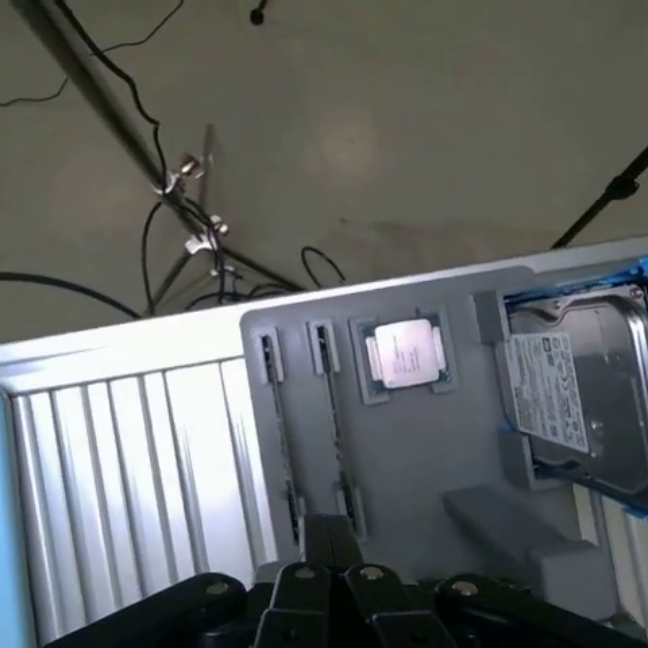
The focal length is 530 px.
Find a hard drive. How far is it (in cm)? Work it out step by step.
Position in the image: (586, 394)
Endpoints: (566, 295), (601, 491)
Apparent size = sqrt((601 - 566)**2 + (491 - 295)**2) = 199 px
Real size ~ 10.0 cm
Distance = focal length * real size / apparent size = 530 * 10.0 / 199 = 26.6 cm
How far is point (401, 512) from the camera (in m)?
0.36
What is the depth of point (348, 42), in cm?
125.5
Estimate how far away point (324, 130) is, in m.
1.24
